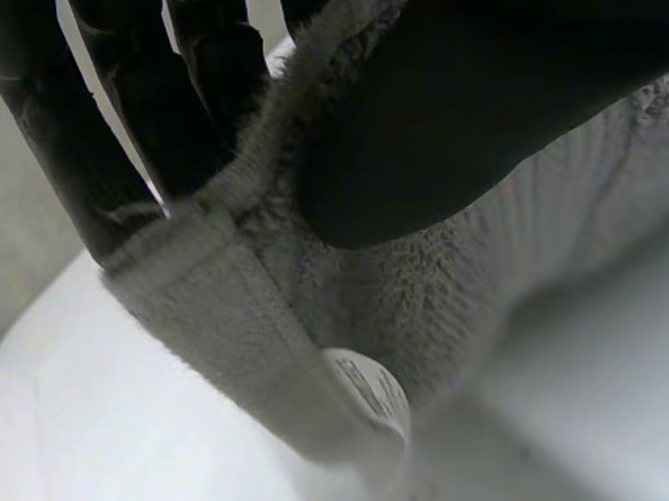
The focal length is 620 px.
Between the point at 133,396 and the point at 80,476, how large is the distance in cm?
6.6

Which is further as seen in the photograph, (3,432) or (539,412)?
(3,432)

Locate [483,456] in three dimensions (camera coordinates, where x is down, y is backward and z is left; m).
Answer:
(0.084, -0.251, -0.060)

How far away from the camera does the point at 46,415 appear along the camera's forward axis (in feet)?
1.681

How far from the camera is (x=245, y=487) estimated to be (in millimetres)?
320

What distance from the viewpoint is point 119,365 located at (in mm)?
489

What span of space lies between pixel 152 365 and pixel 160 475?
108 millimetres

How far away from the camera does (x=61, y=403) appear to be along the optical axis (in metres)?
0.511

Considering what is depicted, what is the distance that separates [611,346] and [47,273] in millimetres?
644

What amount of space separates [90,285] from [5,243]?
0.130m

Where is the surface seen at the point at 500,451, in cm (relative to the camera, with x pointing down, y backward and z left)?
(8.1, -24.8, -6.6)

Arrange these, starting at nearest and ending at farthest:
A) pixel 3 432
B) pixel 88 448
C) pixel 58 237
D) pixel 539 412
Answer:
1. pixel 539 412
2. pixel 88 448
3. pixel 3 432
4. pixel 58 237

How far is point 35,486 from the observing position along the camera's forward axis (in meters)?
0.451

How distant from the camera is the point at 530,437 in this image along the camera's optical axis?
24.6 centimetres

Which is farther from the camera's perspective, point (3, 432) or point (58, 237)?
point (58, 237)

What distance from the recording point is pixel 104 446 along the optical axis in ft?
1.401

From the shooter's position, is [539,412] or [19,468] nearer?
[539,412]

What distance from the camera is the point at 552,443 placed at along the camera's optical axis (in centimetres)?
24.0

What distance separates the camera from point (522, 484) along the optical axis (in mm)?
236

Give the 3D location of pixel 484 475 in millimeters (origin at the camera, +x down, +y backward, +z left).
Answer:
(90, -246, -60)

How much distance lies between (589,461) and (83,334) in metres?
0.477

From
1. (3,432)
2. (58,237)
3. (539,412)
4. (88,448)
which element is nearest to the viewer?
(539,412)

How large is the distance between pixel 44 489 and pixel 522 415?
0.365 m
